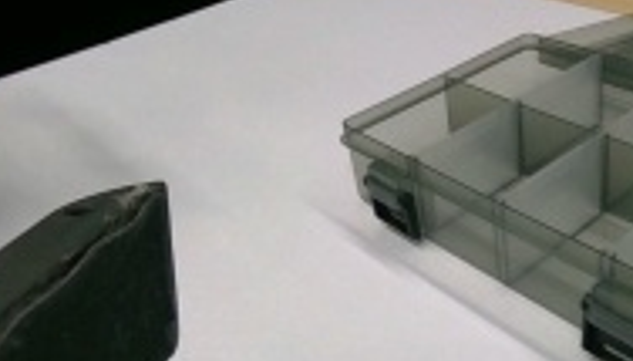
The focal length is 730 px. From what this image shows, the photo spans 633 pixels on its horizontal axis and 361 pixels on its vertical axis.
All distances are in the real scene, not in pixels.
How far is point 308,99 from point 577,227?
20.9 cm

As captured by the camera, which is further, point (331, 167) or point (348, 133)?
point (331, 167)

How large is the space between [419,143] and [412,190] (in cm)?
6.3

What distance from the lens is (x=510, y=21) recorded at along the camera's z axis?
498 mm

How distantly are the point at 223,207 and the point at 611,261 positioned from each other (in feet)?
0.667

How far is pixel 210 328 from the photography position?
0.973 ft

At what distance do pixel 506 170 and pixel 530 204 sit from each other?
2.47 inches

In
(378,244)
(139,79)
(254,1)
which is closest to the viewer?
(378,244)

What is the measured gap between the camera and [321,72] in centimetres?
48.2

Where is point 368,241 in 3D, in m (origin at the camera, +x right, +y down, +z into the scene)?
(0.024, 0.026, 0.322)

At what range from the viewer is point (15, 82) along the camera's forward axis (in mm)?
568

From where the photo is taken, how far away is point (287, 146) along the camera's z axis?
1.335ft

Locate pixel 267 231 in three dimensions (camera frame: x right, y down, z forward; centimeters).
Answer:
(-2.1, 2.3, 34.4)

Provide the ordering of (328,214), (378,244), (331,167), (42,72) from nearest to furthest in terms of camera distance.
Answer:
(378,244)
(328,214)
(331,167)
(42,72)

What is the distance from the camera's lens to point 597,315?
0.730 ft

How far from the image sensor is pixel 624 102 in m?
0.345

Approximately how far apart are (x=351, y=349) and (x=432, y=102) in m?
0.136

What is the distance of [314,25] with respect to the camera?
0.559m

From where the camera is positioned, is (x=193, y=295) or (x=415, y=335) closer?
(x=415, y=335)

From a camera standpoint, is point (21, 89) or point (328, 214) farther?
point (21, 89)

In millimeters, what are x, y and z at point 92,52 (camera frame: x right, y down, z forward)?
(-167, -99, 595)

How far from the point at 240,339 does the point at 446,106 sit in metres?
0.149

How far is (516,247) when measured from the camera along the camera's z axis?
0.258 meters
